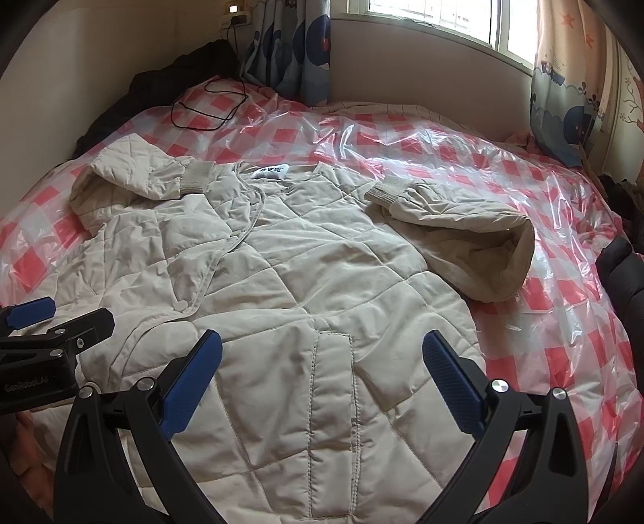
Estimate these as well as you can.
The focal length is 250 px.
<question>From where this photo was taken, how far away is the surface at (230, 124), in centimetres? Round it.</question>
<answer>About 57 centimetres.</answer>
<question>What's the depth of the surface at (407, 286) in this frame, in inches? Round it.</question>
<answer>About 9 inches.</answer>
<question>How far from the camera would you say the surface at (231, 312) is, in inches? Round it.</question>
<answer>About 8 inches.</answer>
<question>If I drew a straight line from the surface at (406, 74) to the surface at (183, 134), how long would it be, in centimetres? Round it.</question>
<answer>About 78 centimetres.</answer>
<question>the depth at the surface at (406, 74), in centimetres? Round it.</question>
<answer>About 68 centimetres.</answer>
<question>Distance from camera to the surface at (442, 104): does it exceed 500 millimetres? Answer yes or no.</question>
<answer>Yes.</answer>
